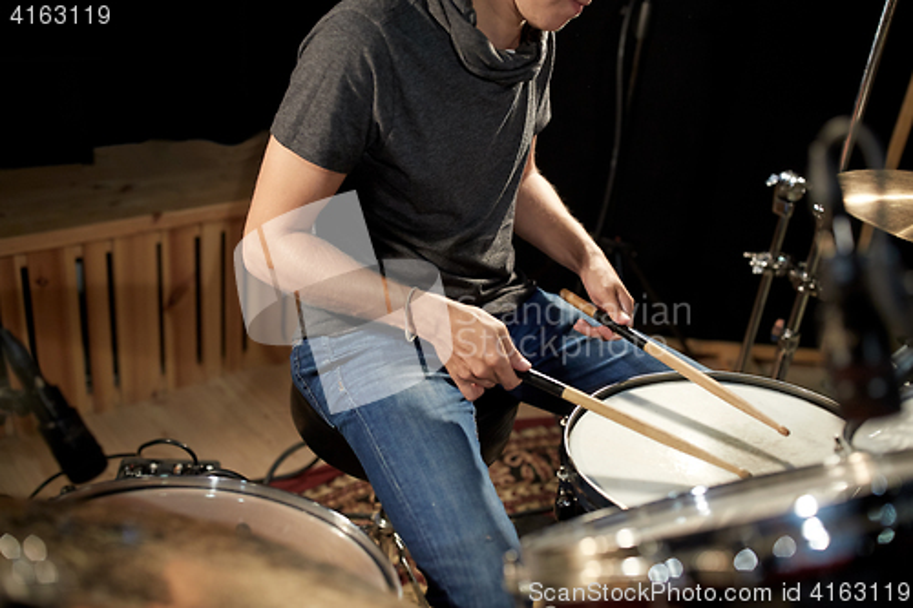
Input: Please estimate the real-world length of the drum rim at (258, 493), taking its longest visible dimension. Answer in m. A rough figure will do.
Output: 0.4 m
